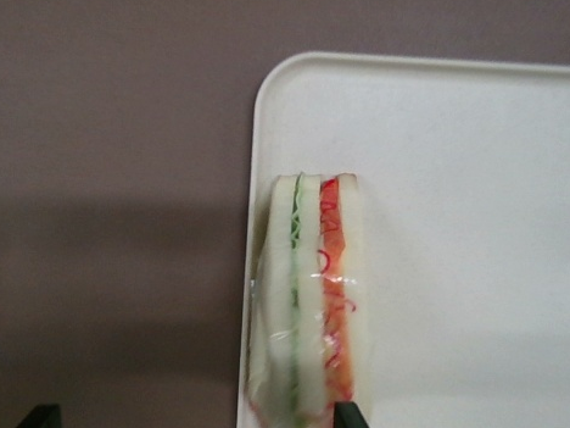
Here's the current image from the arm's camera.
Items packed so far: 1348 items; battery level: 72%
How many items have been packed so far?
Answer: So far, 1348 items have been packed.
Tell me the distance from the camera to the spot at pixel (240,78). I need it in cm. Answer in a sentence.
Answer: The spot at pixel (240,78) has a depth from the camera of 28.9 centimeters.
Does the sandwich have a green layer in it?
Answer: Yes, it does
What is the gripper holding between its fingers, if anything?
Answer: Nothing
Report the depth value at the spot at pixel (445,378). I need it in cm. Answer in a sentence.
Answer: The camera is separated from the spot at pixel (445,378) by 30.6 centimeters.
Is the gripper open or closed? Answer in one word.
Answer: Open
